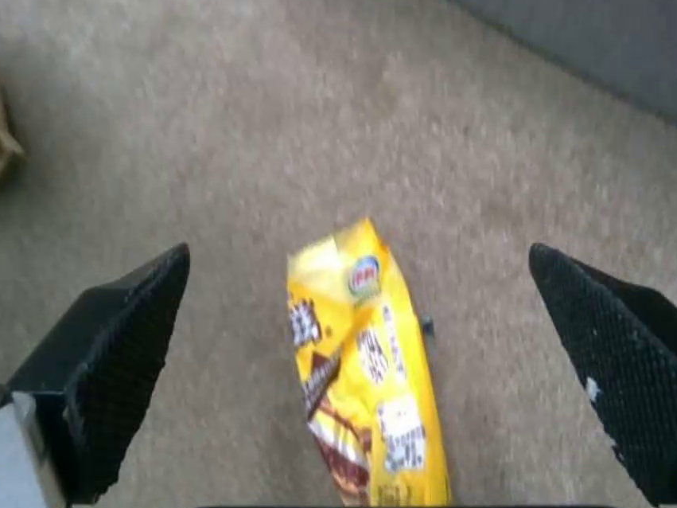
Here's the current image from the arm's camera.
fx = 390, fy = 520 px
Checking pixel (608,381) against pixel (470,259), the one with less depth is pixel (608,381).
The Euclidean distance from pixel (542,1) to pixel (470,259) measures 0.14 metres.
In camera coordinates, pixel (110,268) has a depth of 0.26 metres.
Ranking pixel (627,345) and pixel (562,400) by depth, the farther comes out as pixel (562,400).
